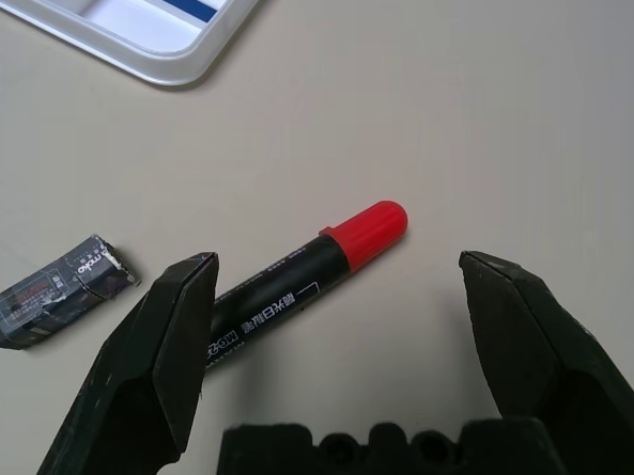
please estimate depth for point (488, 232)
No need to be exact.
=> Seen from the camera, point (488, 232) lies at a depth of 180mm.
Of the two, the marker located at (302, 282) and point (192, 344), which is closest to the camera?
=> Looking at the marker located at (302, 282) and point (192, 344), the camera sits closer to point (192, 344).
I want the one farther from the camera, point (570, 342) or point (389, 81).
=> Given point (570, 342) and point (389, 81), the farther one from the lens is point (389, 81).
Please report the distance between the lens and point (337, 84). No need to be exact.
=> Along the camera's viewing axis, point (337, 84) is 194mm out.
